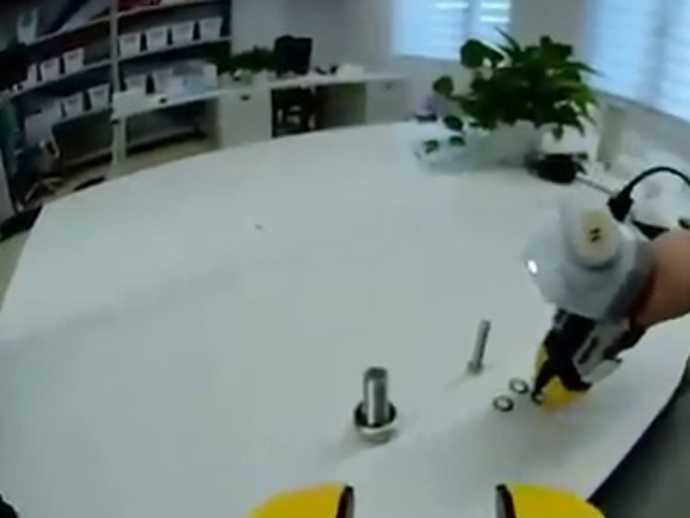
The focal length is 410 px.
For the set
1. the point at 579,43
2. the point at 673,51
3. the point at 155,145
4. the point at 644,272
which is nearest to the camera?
the point at 644,272

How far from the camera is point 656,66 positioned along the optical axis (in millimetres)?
1761

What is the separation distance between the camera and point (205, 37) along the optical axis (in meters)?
4.724

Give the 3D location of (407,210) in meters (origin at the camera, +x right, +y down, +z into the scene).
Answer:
(0.109, -0.086, 0.716)

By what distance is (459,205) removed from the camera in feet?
2.437

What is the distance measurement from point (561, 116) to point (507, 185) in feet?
0.983

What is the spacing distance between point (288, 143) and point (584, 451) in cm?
108.9

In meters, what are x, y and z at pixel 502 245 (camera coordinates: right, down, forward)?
(0.242, -0.024, 0.602)

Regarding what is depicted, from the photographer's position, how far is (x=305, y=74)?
3667mm

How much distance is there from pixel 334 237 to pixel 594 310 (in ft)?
1.463

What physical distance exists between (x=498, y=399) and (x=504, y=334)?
0.326 feet

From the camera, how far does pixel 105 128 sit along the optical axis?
4502mm

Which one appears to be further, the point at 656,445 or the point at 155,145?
the point at 155,145

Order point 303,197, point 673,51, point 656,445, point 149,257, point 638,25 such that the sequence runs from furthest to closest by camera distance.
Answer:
point 638,25 > point 673,51 > point 303,197 > point 149,257 > point 656,445

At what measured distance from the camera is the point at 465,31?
313.9cm

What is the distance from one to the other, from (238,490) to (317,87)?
4.157 metres

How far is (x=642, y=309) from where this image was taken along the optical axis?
227 mm

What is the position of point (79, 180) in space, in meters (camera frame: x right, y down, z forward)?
(-3.007, -0.952, 3.833)

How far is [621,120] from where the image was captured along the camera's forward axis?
3.226 ft

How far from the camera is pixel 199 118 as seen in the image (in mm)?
4668

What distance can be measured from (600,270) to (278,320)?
0.345m

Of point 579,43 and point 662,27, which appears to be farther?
point 579,43
